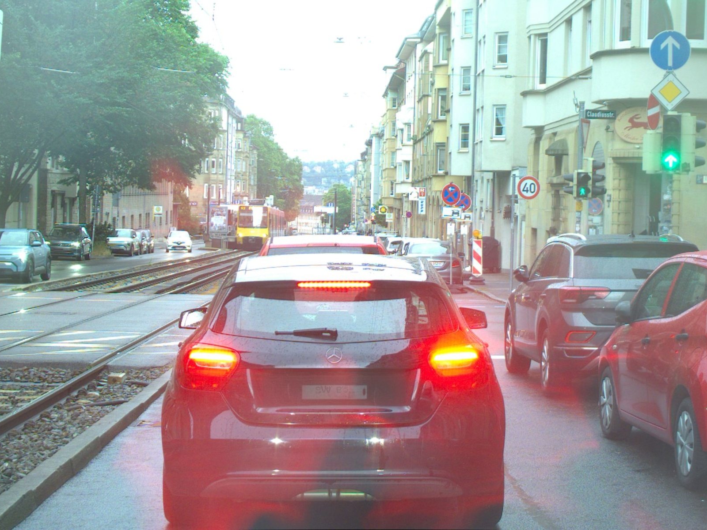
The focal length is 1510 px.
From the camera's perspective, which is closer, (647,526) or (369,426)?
(369,426)

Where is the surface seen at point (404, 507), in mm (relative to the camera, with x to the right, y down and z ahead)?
(254, 1207, 7586)

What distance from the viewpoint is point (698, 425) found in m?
9.13

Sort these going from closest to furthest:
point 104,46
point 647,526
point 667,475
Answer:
point 647,526, point 667,475, point 104,46

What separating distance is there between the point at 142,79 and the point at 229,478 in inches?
2053

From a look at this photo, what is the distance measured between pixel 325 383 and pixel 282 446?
368 mm

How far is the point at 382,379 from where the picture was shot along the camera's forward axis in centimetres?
740

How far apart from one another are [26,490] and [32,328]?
44.4 feet

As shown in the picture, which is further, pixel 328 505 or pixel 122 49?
pixel 122 49

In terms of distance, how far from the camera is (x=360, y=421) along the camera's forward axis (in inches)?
290

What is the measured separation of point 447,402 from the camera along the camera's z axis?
744 centimetres

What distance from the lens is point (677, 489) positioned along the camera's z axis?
942cm

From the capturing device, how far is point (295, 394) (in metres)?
7.42

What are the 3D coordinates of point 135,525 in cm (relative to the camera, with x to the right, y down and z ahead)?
(-106, 126, 739)

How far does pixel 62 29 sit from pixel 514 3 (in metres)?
16.7

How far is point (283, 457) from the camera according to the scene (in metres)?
7.33

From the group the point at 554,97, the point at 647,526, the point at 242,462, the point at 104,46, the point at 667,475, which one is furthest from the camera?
the point at 104,46

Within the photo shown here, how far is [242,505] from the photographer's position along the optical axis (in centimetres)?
739

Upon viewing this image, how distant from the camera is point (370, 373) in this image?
7.41m

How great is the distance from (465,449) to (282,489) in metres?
0.91

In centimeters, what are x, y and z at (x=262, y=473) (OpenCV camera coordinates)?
(-44, 101, 740)

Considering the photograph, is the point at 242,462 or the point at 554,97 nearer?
the point at 242,462

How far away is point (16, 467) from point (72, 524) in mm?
1610
